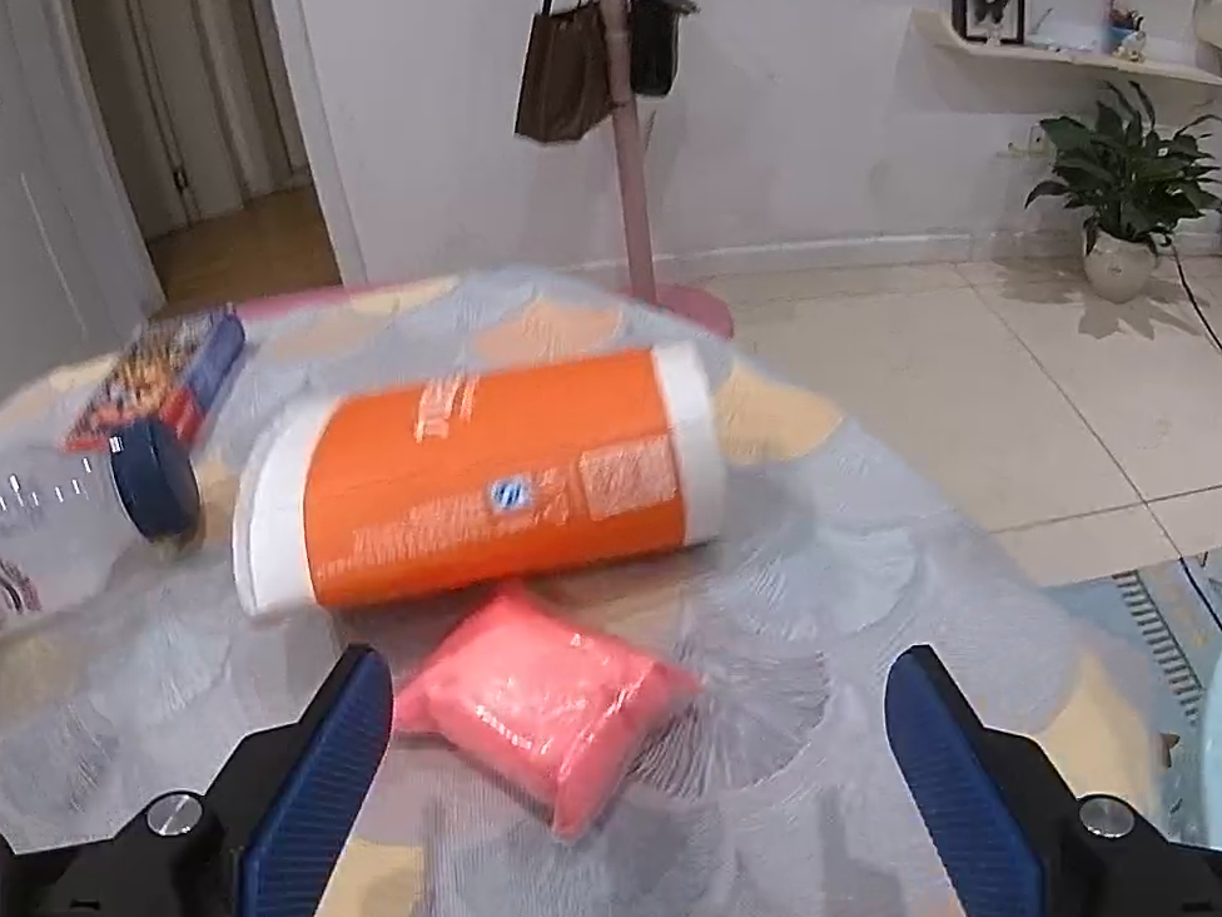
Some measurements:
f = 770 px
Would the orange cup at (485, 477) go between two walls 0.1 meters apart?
Yes
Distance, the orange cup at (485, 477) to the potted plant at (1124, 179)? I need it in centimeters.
It's about 181.1 centimeters.
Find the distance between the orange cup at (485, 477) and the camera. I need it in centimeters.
16.8 centimeters from the camera.
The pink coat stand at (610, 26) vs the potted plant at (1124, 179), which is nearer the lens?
The pink coat stand is closest.
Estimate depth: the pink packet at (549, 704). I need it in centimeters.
Looks like 14.8 centimeters.
